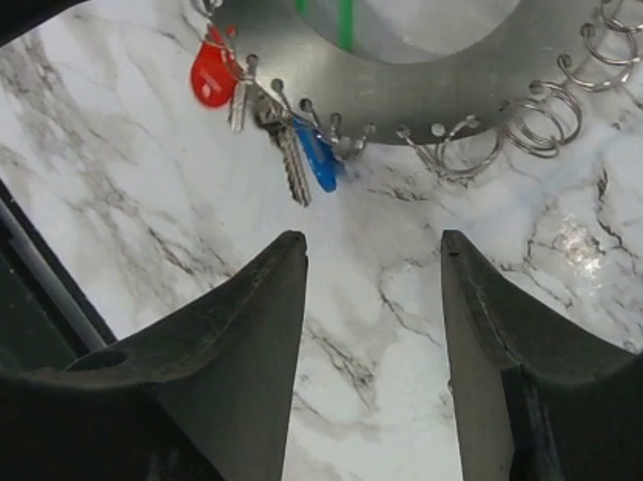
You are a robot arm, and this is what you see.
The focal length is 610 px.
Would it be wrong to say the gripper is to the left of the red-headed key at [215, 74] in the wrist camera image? yes
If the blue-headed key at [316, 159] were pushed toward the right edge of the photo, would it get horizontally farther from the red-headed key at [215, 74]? yes
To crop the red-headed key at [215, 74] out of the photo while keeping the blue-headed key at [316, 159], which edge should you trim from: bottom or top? top
